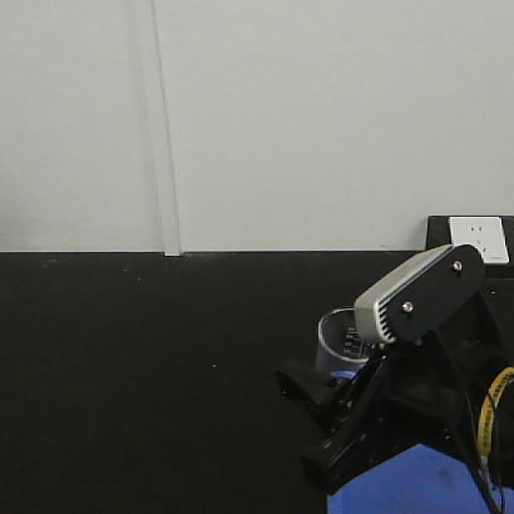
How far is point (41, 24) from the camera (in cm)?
91.2
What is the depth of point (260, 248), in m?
1.063
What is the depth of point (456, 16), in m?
0.909
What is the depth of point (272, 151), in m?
0.991
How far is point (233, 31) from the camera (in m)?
0.915
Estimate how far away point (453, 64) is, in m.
0.937
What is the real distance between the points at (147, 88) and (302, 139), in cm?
25.1
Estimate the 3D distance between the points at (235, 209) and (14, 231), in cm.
38.3
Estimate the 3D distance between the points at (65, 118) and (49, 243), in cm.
23.2
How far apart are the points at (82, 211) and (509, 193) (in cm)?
71.8
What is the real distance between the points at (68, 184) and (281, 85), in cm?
39.6
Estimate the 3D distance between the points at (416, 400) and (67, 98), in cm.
80.5
